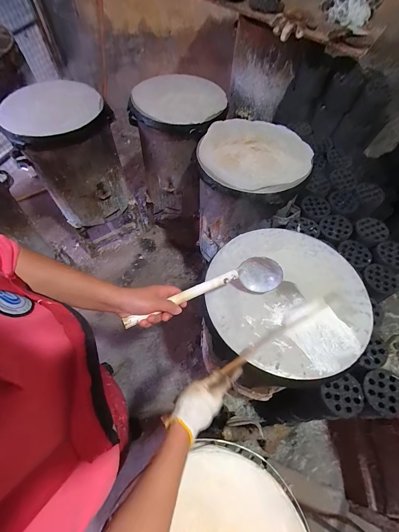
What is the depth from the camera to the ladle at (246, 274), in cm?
52.0
